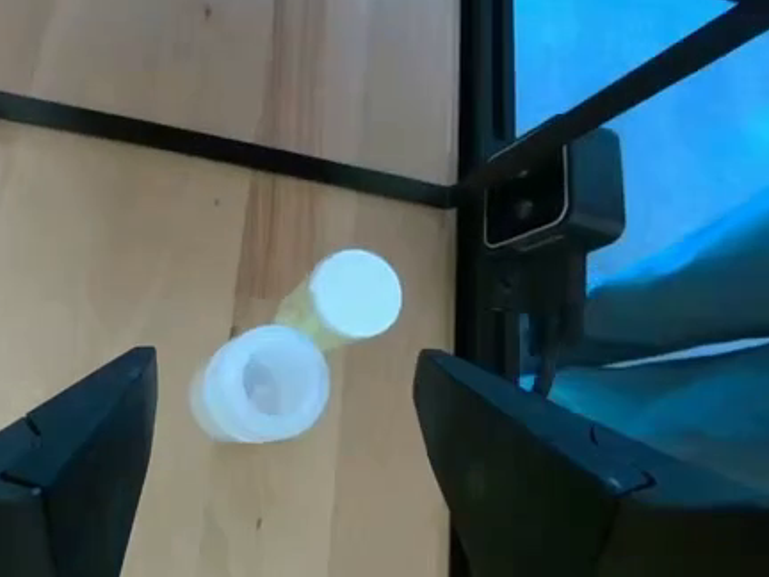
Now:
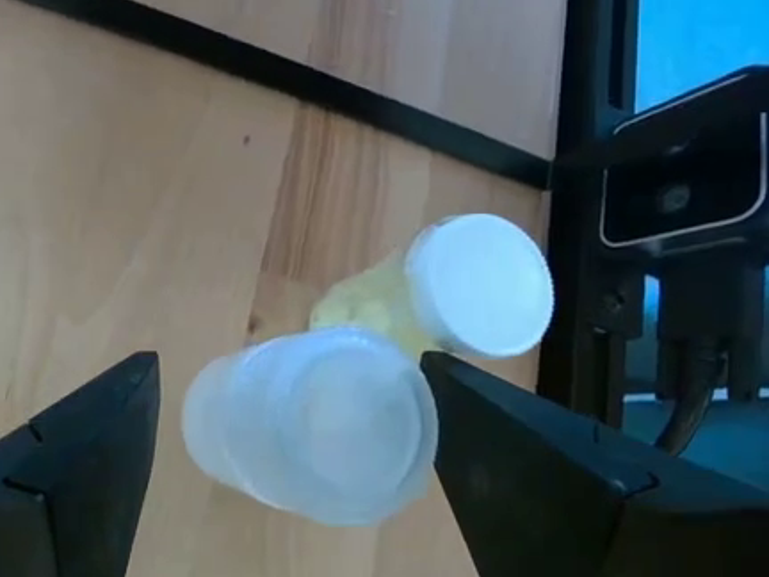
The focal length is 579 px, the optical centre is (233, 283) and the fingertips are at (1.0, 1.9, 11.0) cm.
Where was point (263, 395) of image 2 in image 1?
[223, 373]
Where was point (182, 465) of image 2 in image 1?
[190, 434]
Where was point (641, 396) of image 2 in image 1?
[527, 354]
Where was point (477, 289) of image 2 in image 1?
[351, 297]
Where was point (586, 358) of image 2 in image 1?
[487, 330]
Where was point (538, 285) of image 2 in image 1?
[390, 291]
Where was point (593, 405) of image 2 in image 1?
[494, 364]
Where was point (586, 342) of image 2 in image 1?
[488, 318]
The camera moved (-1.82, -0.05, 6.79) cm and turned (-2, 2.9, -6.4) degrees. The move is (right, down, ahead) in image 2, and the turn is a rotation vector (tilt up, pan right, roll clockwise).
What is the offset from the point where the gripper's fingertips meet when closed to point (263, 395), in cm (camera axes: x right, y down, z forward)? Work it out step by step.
Match in image 1: (223, 373)
Lens distortion: small
With the camera's turn undone = (223, 373) rotated by (2, -2.9, 6.4) degrees = (185, 349)
Parallax in x = 185 - 263 = -78 px
Pixels from centre = 185 - 233 = -48 px
Depth = (focal length × move right - pixels from centre × move ahead) / parallax = (579 × (-1.82) - (-48) × 6.79) / (-78) = (-1053.78 - (-325.92)) / (-78) = -727.86 / (-78) = 9.3 cm
Right of the camera = (x - centre x) × depth / focal length = (263 - 233) × 9.3 / 579 = 0.5 cm
Down from the camera = (y - centre y) × depth / focal length = (395 - 283) × 9.3 / 579 = 1.8 cm
Offset = (right, down, depth) - fingertips = (0.5, 1.8, 9.3) - (1.0, 1.9, 11.0) = (-0.5, -0.1, -1.7) cm
Between the fingers? yes
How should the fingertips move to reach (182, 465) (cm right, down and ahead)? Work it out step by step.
Match in image 1: (190, 434)
Lens distortion: small
With the camera's turn undone = (190, 434) rotated by (2, -2.9, 6.4) degrees = (145, 406)
Parallax in y = 406 - 465 = -59 px
Pixels from centre = 406 - 283 = 123 px
Depth = (focal length × move down - pixels from centre × move ahead) / parallax = (579 × (-0.05) - 123 × 6.79) / (-59) = (-28.95 - 835.17) / (-59) = -864.12 / (-59) = 14.6 cm
Right of the camera = (x - centre x) × depth / focal length = (182 - 233) × 14.6 / 579 = -1.3 cm
Down from the camera = (y - centre y) × depth / focal length = (465 - 283) × 14.6 / 579 = 4.6 cm
Offset = (right, down, depth) - fingertips = (-1.3, 4.6, 14.6) - (1.0, 1.9, 11.0) = (-2.3, 2.7, 3.6) cm
Between the fingers? no
